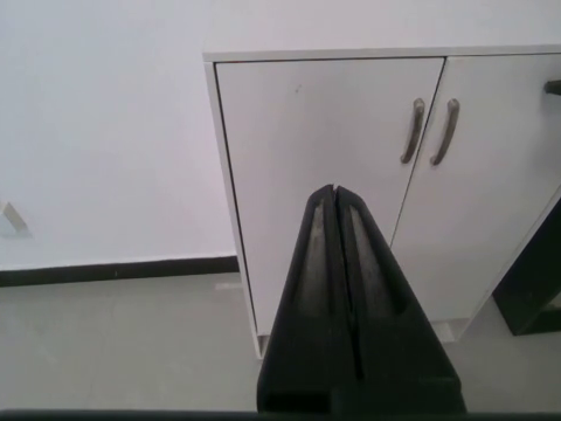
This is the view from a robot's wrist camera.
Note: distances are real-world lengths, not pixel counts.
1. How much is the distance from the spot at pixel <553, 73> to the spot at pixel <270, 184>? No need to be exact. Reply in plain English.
347 mm
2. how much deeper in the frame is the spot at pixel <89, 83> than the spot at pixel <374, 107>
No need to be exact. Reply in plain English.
Something like 269 mm.
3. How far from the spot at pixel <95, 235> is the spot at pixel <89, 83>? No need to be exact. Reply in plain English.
My estimate is 407 mm.
